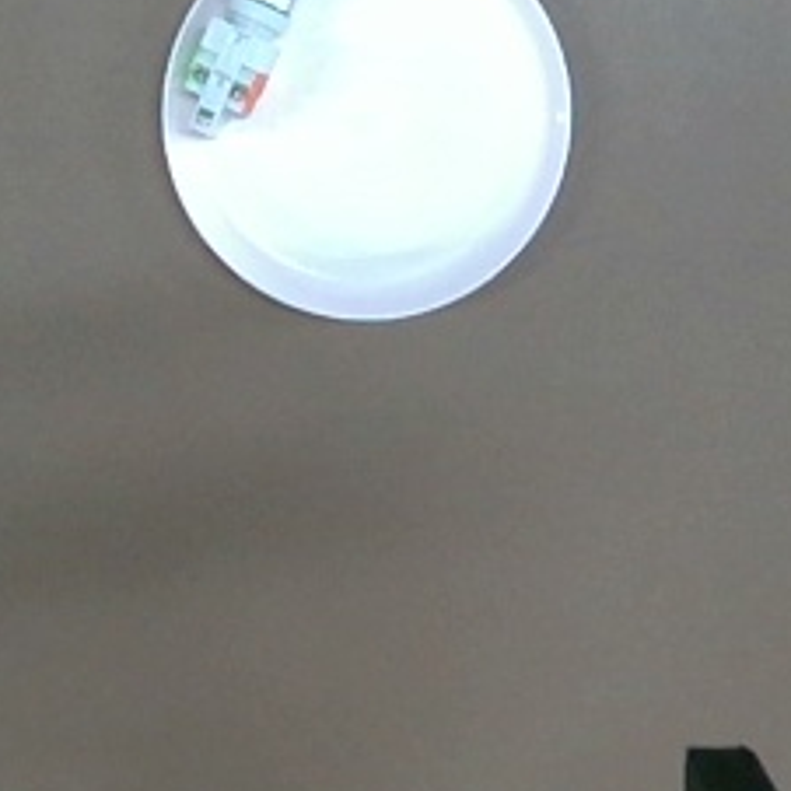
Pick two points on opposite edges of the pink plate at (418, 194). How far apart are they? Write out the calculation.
Actual size ≈ 18.5 cm
Edges: (162, 115), (572, 115)
Size in the image = 572 - 162 = 410 px
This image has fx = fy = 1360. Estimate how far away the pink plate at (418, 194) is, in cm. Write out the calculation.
Depth = focal length * actual size / size in the image = 1360 * 18.5 / 410 = 61.4 cm
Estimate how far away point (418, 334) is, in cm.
64.0
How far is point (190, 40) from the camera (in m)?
0.61
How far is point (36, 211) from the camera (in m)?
0.64
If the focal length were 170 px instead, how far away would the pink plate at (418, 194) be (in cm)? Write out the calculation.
Depth = focal length * actual size / size in the image = 170 * 18.5 / 410 = 7.7 cm
